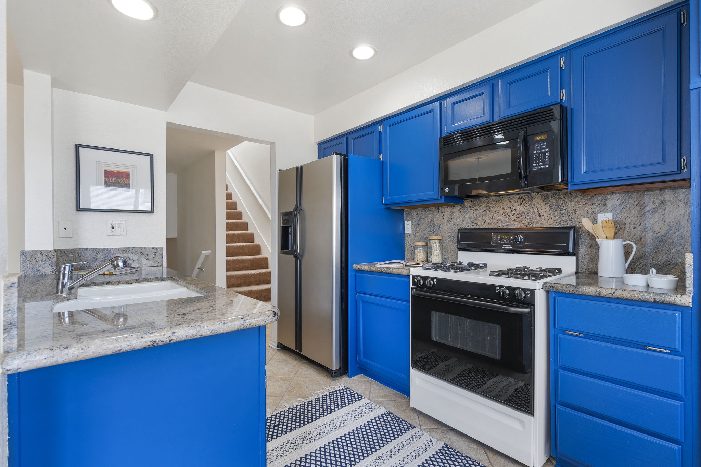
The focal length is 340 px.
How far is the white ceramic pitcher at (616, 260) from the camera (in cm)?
174.0
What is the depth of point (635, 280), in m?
1.48
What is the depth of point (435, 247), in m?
2.75
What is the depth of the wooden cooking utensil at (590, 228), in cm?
186.5
